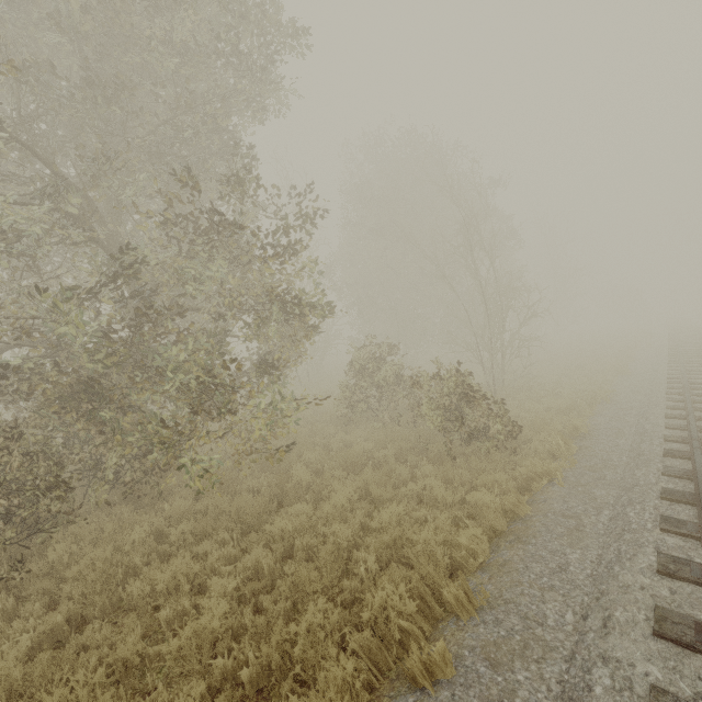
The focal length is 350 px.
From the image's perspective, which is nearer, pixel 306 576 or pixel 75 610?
pixel 306 576

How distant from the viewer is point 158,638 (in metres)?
4.52

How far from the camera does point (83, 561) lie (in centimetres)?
523

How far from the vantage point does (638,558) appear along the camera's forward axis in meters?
4.25

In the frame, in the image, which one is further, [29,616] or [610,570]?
[29,616]

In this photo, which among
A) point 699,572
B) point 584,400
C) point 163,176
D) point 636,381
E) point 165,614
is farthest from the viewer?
point 636,381

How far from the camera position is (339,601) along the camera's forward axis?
454 centimetres

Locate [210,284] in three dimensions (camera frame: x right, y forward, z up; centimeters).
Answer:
(-291, 724, 137)

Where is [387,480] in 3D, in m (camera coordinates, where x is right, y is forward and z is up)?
(0.79, 7.57, -2.80)

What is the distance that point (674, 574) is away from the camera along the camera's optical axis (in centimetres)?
388

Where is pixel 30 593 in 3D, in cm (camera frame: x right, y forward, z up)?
(-488, 534, -370)

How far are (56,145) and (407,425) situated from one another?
11.9m

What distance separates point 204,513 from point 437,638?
4952 millimetres

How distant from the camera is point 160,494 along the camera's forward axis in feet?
25.0

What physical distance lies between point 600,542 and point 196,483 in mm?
6129

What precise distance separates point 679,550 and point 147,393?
856 cm

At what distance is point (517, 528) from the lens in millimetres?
5539

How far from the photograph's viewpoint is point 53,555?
5.48 metres

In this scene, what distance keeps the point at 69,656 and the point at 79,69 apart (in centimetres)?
1197

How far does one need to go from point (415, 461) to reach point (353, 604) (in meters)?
4.61

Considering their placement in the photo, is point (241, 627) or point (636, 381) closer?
point (241, 627)

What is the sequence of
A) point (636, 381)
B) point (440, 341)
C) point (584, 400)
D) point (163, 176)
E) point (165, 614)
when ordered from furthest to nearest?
point (440, 341), point (636, 381), point (584, 400), point (163, 176), point (165, 614)

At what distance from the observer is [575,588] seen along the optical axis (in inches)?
160
